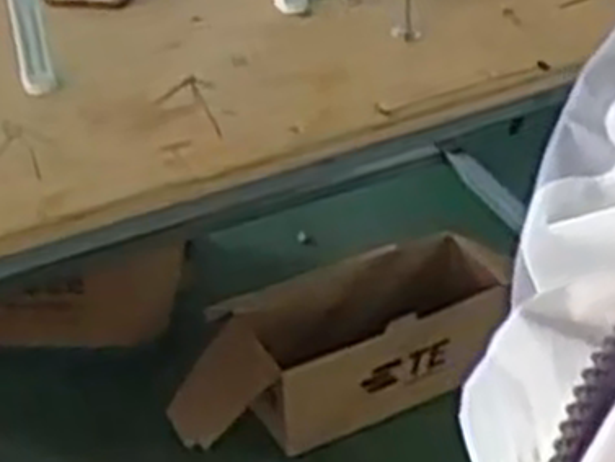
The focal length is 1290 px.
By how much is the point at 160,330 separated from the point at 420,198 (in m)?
0.41

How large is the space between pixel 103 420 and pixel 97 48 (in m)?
0.81

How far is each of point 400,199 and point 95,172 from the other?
3.229ft

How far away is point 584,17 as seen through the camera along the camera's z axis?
1039 millimetres

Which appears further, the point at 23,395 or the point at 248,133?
the point at 23,395

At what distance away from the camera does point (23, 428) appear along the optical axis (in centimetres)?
169.9

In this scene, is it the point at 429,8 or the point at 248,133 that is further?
the point at 429,8

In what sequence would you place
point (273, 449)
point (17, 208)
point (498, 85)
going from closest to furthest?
point (17, 208)
point (498, 85)
point (273, 449)

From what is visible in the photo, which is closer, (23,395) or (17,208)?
(17,208)

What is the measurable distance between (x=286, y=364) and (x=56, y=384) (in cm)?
34.2

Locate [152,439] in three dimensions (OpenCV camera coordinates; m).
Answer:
(-0.204, 0.274, 1.715)

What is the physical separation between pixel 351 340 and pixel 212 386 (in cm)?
18.0

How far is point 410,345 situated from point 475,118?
0.70 meters

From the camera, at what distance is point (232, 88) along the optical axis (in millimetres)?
962

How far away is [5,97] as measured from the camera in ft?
3.15

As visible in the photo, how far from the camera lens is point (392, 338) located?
1.63m

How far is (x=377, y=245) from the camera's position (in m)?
1.86

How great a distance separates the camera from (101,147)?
912 millimetres

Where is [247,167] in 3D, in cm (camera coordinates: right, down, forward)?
(-4.2, -4.5, 90.3)

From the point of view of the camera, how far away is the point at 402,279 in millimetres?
1688

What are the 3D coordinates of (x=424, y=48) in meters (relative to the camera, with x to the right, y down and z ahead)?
(0.091, -0.142, 0.997)

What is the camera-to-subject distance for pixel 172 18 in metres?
1.04

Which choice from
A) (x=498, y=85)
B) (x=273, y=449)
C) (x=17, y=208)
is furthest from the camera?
(x=273, y=449)
